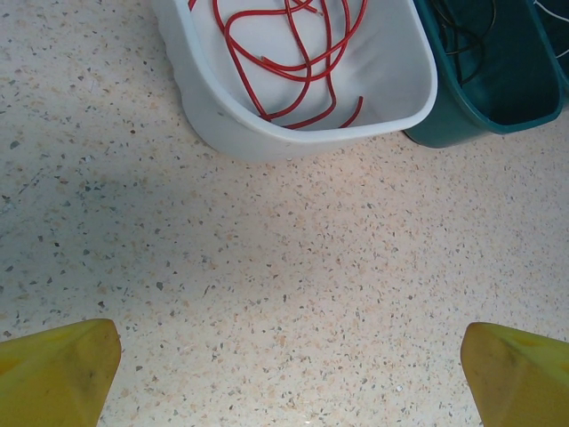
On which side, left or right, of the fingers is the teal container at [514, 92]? Right.
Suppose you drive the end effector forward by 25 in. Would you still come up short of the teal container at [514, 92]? No.
